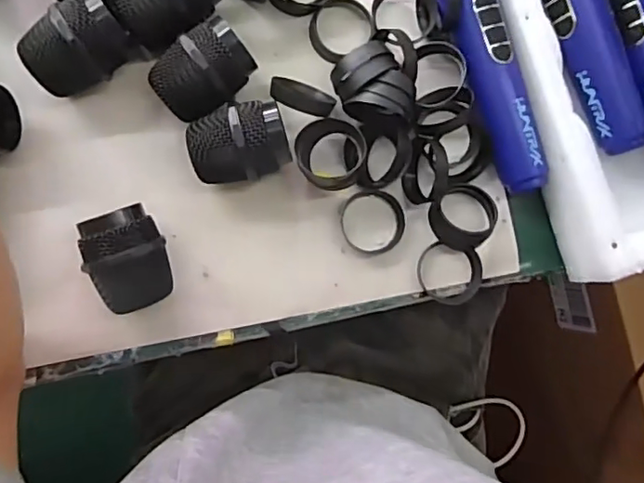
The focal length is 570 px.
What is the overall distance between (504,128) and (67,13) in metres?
0.279

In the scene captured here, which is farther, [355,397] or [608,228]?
[355,397]

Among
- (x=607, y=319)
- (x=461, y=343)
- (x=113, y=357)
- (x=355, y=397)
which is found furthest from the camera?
(x=607, y=319)

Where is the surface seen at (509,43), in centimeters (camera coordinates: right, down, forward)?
(12.3, -13.0, 37.7)

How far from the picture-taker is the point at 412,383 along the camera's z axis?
0.528m

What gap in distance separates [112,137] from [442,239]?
0.226 m

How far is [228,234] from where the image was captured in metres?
0.374

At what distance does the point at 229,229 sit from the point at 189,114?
7.8cm

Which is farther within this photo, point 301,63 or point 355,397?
point 355,397

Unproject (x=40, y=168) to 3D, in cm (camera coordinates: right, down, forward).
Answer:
(-17.3, -4.5, 34.7)

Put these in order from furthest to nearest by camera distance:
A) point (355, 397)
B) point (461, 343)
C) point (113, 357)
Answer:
point (461, 343)
point (355, 397)
point (113, 357)

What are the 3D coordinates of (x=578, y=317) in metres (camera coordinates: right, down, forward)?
(0.310, 0.092, 0.697)

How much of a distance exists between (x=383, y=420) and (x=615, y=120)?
0.910 feet

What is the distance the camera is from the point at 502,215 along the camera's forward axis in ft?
1.327

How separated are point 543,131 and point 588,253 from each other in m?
0.086

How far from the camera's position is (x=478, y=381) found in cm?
55.7

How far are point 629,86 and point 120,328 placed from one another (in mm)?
364

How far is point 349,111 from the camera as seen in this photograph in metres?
0.391

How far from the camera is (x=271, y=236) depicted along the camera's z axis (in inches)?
14.98

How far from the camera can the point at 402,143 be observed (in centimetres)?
35.8

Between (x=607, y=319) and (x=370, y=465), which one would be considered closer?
(x=370, y=465)

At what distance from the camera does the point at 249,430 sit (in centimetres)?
39.8

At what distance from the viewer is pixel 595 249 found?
1.240 feet
